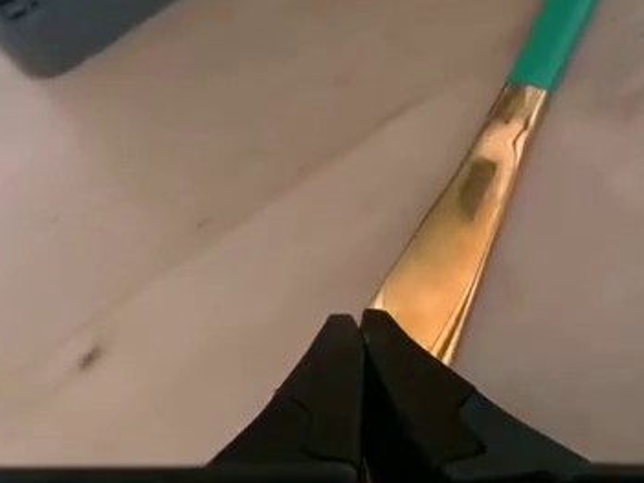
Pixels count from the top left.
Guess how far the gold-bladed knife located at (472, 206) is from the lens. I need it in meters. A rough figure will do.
Roughly 0.11 m.

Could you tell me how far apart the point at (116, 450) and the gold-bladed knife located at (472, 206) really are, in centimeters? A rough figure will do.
It's about 8 cm.

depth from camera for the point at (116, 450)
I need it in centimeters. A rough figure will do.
11 cm from the camera.

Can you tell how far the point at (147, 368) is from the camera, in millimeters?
Around 111 mm.

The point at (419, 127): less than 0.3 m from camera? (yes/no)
yes

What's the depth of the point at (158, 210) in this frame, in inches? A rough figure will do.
The depth is 5 in.

